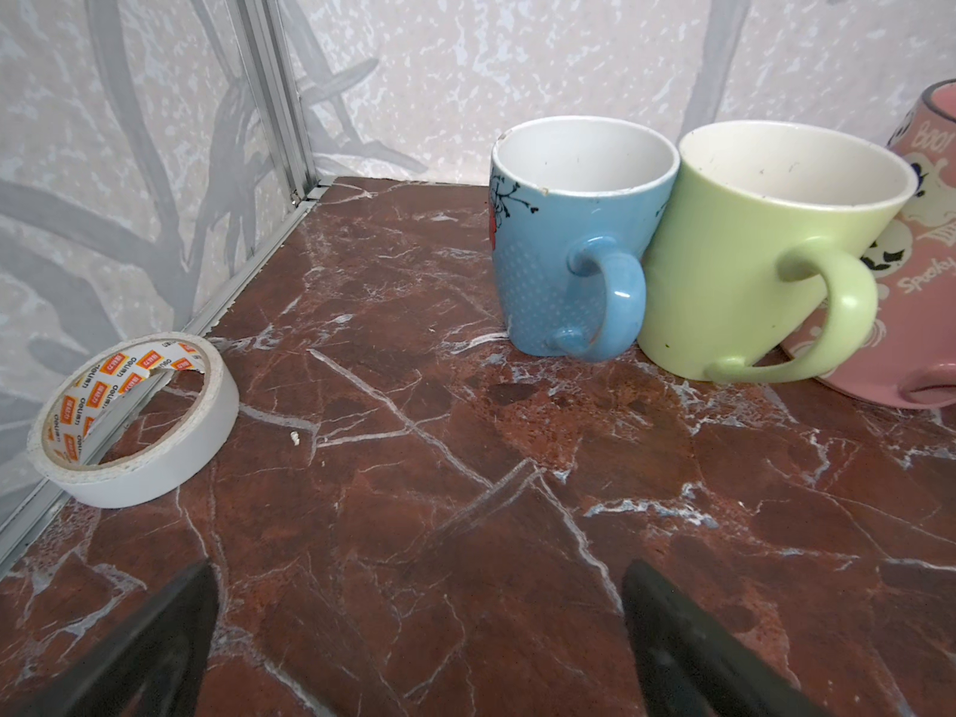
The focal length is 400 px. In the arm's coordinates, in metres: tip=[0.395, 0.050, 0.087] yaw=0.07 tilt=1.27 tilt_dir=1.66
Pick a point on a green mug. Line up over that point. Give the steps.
Green mug: at (734, 255)
Spot straight below the gripper: (434, 666)
Offset right in the picture ≈ 0.130 m
Offset up in the picture ≈ 0.113 m
Picture right, in the arm's axes = (cos(yaw), sin(yaw)) = (cos(0.07), sin(0.07)) = (0.998, 0.070)
Picture up, in the arm's axes = (-sin(yaw), cos(yaw)) = (-0.070, 0.998)
Move = offset right × picture right + offset up × picture up = 0.130 × (0.998, 0.070) + 0.113 × (-0.070, 0.998) = (0.122, 0.122) m
Goal = tip + move = (0.395, 0.050) + (0.122, 0.122) = (0.517, 0.172) m
Length of the move = √(0.122² + 0.122²) = 0.173 m
Lined up already (within 0.02 m)? 0.173 ≥ 0.02, so no
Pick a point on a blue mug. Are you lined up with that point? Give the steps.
Blue mug: at (583, 175)
Spot straight below the gripper: (434, 666)
Offset right in the picture ≈ 0.089 m
Offset up in the picture ≈ 0.188 m
Picture right, in the arm's axes = (cos(yaw), sin(yaw)) = (cos(0.07), sin(0.07)) = (0.998, 0.070)
Picture up, in the arm's axes = (-sin(yaw), cos(yaw)) = (-0.070, 0.998)
Move = offset right × picture right + offset up × picture up = 0.089 × (0.998, 0.070) + 0.188 × (-0.070, 0.998) = (0.076, 0.194) m
Goal = tip + move = (0.395, 0.050) + (0.076, 0.194) = (0.471, 0.244) m
Length of the move = √(0.076² + 0.194²) = 0.208 m
Lined up (within 0.02 m)? 0.208 ≥ 0.02, so no
